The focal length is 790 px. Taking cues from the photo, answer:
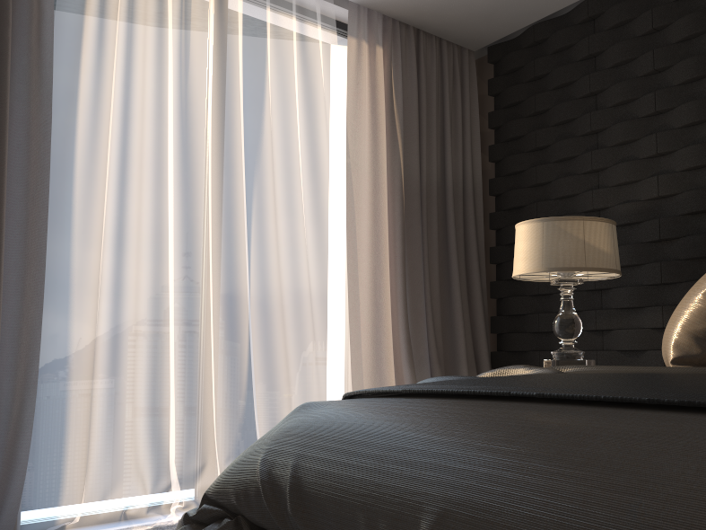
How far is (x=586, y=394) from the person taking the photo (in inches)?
51.2

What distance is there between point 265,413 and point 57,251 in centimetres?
116

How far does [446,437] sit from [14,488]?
6.73 feet

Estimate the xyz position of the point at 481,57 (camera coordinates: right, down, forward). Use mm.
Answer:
(792, -1281, 4813)

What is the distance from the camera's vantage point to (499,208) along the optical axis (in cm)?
450

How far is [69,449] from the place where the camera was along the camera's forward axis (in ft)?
10.0

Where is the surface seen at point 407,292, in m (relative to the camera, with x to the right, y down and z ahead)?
(0.29, 0.15, 4.18)

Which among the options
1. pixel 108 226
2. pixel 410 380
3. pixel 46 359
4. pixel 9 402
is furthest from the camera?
pixel 410 380

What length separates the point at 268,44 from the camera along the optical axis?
3.78 m

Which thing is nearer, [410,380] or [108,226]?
[108,226]

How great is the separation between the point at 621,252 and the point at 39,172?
8.22ft

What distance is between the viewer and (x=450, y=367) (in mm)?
4285

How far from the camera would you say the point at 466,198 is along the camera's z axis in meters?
4.55

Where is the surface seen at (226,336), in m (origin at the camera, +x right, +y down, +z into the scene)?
(-0.55, 0.32, 3.57)

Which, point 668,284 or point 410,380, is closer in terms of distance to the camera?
point 668,284

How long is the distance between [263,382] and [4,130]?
59.2 inches

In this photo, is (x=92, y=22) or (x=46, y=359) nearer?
(x=46, y=359)

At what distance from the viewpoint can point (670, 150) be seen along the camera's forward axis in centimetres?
345

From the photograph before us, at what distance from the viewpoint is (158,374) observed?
130 inches

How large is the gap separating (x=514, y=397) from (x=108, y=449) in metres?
2.15

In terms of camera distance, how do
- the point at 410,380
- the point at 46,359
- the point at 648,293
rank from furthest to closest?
the point at 410,380
the point at 648,293
the point at 46,359

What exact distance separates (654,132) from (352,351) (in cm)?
180

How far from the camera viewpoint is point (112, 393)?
322cm
